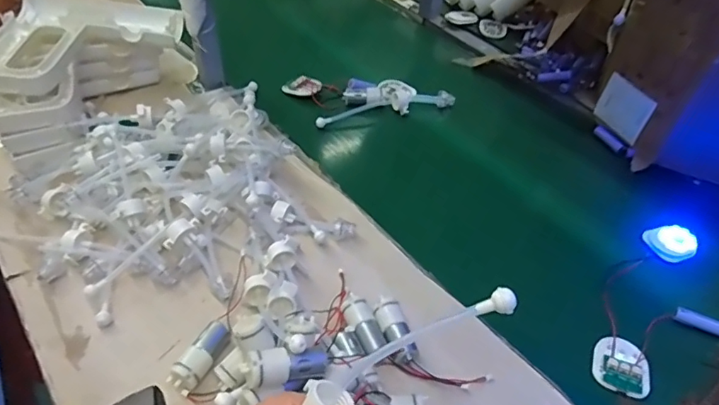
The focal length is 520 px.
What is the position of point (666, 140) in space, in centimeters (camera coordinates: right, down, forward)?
(39.9, -8.1, 67.5)

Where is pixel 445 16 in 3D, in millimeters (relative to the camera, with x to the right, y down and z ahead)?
(159, -343, 959)

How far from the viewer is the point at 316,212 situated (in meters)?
0.62

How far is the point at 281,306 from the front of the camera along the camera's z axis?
47.1 cm

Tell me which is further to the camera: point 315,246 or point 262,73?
point 262,73

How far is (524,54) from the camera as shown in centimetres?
85.9

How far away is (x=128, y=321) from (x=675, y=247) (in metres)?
0.60

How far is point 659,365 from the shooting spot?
491 mm

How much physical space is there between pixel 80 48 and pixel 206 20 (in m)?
0.16

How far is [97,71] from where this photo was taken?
27.55 inches

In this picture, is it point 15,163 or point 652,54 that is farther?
point 652,54

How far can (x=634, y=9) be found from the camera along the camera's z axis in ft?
2.19

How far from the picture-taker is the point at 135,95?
2.511 feet

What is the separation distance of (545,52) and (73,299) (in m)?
0.76

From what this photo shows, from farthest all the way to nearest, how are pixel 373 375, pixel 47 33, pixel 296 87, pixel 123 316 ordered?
pixel 296 87 > pixel 47 33 > pixel 123 316 > pixel 373 375

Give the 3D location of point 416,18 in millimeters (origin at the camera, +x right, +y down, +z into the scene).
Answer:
(109, -353, 992)

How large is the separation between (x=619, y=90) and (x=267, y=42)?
141.2cm

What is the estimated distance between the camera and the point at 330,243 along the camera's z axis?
568 millimetres

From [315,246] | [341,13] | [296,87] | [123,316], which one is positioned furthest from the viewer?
[341,13]

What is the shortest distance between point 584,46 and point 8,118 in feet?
2.73

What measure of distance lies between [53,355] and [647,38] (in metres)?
0.76

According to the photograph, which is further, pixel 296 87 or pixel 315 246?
pixel 296 87

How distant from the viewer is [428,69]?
1080mm
